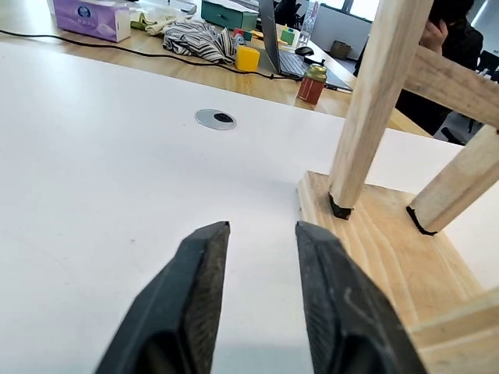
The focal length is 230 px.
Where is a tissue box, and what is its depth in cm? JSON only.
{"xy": [92, 18], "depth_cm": 50.7}
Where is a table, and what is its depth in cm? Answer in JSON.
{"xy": [261, 227], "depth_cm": 21.3}
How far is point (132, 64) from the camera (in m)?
0.463
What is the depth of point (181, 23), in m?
0.621
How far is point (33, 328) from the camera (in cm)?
12.3
